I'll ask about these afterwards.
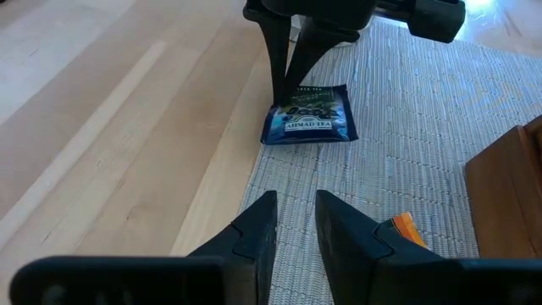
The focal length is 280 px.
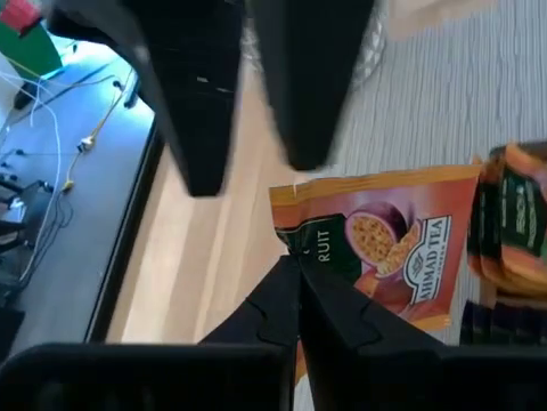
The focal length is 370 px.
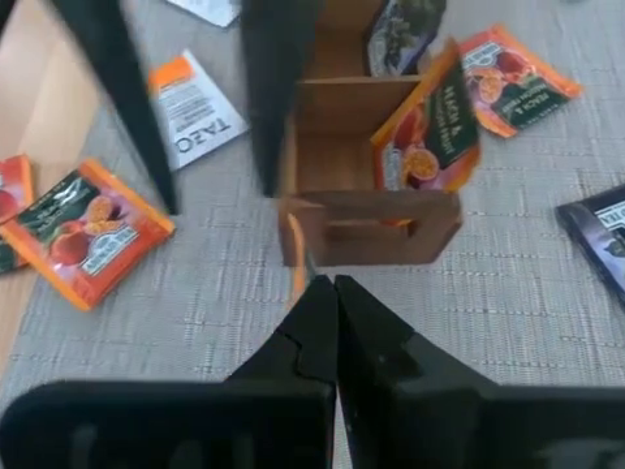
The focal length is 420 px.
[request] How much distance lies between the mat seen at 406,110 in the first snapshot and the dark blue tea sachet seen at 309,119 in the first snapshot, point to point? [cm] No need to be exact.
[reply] 9 cm
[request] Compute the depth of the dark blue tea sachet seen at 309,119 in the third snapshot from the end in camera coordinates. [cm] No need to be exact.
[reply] 21 cm
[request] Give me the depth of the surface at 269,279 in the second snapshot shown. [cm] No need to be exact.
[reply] 9 cm
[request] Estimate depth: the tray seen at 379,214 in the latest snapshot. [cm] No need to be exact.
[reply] 17 cm
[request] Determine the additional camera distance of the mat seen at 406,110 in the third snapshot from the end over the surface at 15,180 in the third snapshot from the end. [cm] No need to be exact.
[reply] 8 cm
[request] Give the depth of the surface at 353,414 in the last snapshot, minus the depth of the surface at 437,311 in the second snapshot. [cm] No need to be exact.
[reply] -4 cm
